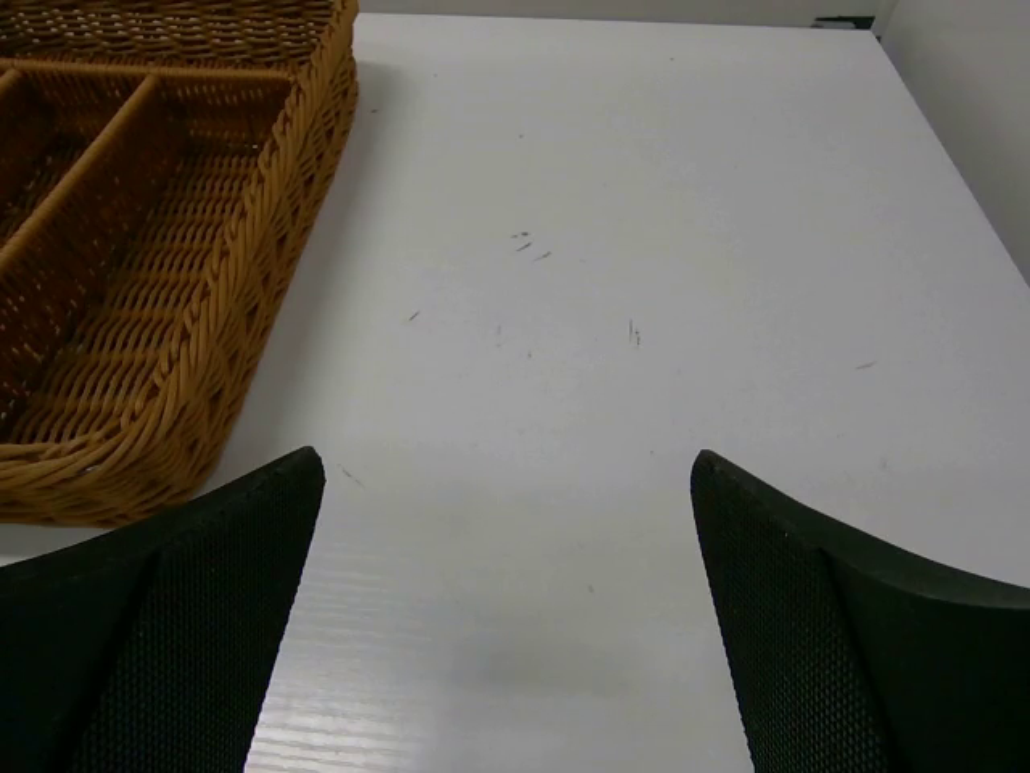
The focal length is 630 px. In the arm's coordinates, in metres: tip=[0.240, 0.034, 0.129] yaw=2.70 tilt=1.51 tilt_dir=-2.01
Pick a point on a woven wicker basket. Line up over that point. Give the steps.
Woven wicker basket: pixel (173, 132)
Where the gripper would land: (518, 617)
Error right in the image: about -0.218 m
Error up in the image: about 0.278 m
Image right, in the arm's axes = (cos(yaw), sin(yaw)) = (cos(2.70), sin(2.70)) = (-0.904, 0.427)
Image up, in the arm's axes = (-sin(yaw), cos(yaw)) = (-0.427, -0.904)
Move = error right * image right + error up * image up = -0.218 * (-0.904, 0.427) + 0.278 * (-0.427, -0.904) = (0.078, -0.344) m
Target = tip + move = (0.240, 0.034) + (0.078, -0.344) = (0.318, -0.310) m
Distance to move = sqrt(0.078^2 + (-0.344)^2) = 0.353 m
Lined up to begin with (within 0.02 m)? 0.353 >= 0.02, so no
